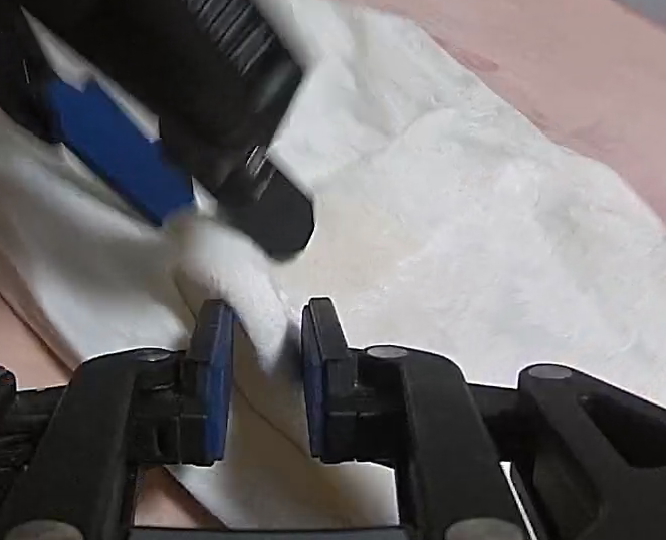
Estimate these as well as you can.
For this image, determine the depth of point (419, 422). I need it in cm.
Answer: It's 8.4 centimetres away.
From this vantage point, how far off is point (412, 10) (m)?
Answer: About 0.458 metres from the camera.
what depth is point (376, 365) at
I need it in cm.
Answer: The camera is 10.5 centimetres from point (376, 365).
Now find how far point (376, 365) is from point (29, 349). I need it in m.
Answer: It comes to 0.103 metres.
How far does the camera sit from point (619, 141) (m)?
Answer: The camera is 0.407 metres from point (619, 141).
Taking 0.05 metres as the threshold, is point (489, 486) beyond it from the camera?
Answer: yes
